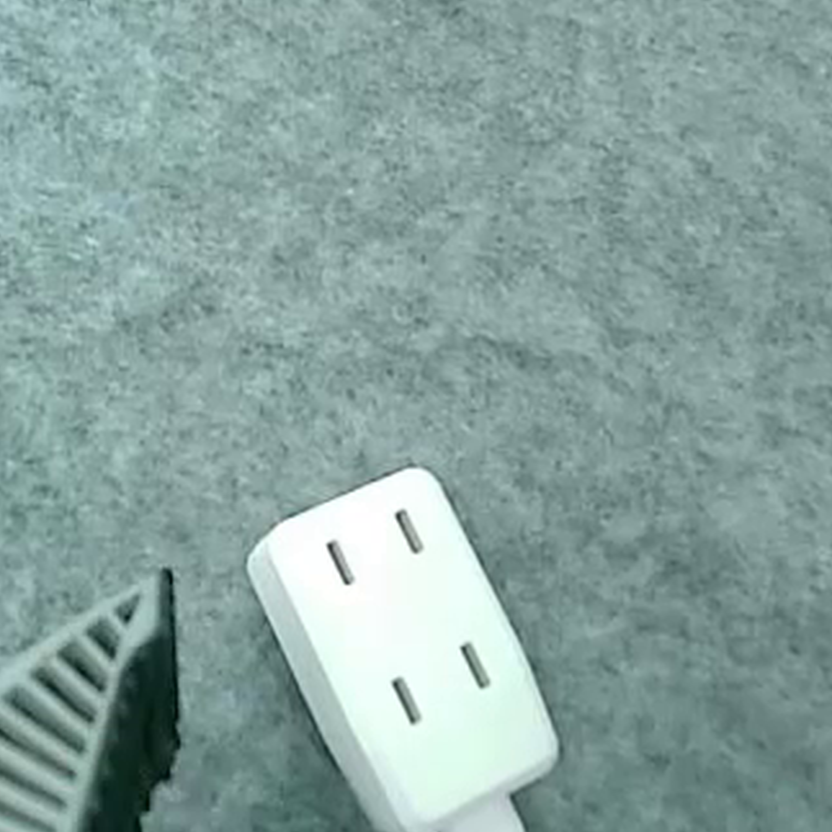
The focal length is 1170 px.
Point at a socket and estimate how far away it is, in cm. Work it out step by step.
Location: (403, 652)
Opposite edges: (318, 723), (512, 626)
Apparent span = √((512 − 318)² + (723 − 626)²) = 217 px
Actual span ≈ 2.6 cm
Depth = focal length × actual span ÷ apparent span = 1170 × 2.6 ÷ 217 = 14.0 cm
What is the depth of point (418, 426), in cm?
16.7
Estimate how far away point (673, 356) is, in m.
0.17
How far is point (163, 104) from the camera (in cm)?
17.2
